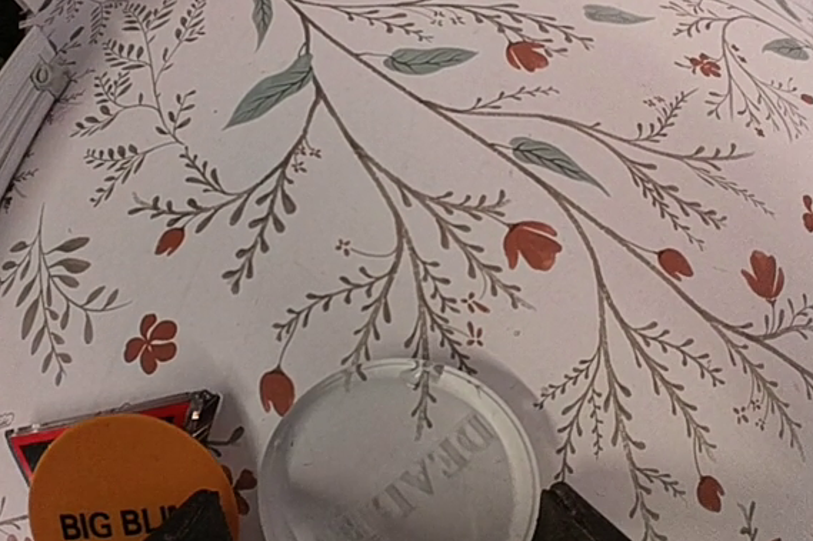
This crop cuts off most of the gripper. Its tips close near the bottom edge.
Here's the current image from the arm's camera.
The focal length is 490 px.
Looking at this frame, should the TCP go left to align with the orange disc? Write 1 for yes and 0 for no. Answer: 1
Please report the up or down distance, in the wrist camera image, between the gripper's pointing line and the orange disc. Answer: 0.007 metres up
